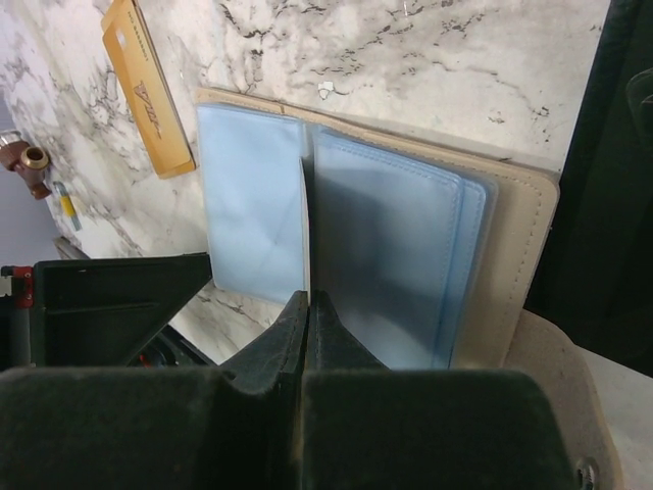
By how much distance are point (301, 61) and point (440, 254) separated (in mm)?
83

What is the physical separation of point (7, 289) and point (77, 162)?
0.26 meters

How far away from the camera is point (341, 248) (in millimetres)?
149

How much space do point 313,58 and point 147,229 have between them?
23.5 cm

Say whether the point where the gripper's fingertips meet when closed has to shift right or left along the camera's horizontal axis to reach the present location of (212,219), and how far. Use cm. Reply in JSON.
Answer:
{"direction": "left", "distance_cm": 5.2}

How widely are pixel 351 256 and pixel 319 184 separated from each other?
0.03 m

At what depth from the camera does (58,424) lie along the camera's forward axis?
0.03m

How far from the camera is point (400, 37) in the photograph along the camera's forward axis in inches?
4.42

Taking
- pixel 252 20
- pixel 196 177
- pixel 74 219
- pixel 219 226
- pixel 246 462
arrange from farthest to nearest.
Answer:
pixel 74 219
pixel 196 177
pixel 219 226
pixel 252 20
pixel 246 462

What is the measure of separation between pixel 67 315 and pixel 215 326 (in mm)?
115

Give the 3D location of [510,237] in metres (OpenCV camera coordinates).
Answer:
(0.050, -0.003, 0.109)

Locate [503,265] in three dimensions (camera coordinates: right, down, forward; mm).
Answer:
(50, 5, 114)

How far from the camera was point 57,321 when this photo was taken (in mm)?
191

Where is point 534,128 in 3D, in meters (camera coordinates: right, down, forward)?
(0.050, -0.029, 0.098)

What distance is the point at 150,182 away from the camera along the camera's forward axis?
0.915 ft

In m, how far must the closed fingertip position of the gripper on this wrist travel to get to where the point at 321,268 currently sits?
0.02

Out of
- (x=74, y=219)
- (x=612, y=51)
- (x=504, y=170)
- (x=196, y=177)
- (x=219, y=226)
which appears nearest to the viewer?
(x=612, y=51)

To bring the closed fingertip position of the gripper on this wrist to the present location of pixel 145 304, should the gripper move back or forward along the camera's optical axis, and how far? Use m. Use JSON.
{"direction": "forward", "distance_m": 0.056}

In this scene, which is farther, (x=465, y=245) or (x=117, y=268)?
(x=117, y=268)

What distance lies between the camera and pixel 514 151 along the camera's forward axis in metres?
0.10

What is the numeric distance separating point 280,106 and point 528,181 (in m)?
0.10

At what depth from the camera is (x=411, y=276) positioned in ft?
0.43

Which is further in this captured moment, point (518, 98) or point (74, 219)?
point (74, 219)

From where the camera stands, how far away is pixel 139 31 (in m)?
0.21

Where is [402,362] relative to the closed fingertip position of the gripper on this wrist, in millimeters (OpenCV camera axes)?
(34, 24, 1)

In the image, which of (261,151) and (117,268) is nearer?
(261,151)

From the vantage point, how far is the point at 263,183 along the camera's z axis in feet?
0.56
